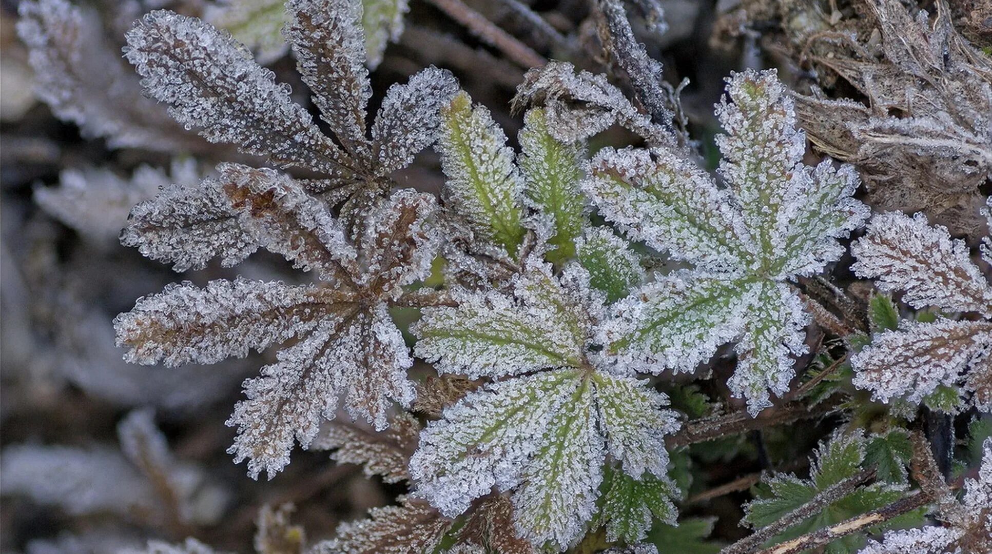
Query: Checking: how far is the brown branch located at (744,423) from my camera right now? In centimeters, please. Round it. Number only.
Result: 16
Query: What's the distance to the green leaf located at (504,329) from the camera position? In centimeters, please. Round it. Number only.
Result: 15
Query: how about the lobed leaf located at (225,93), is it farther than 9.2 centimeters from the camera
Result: Yes.
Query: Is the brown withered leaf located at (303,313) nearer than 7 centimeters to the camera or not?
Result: No.
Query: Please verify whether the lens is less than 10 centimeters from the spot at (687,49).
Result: No.
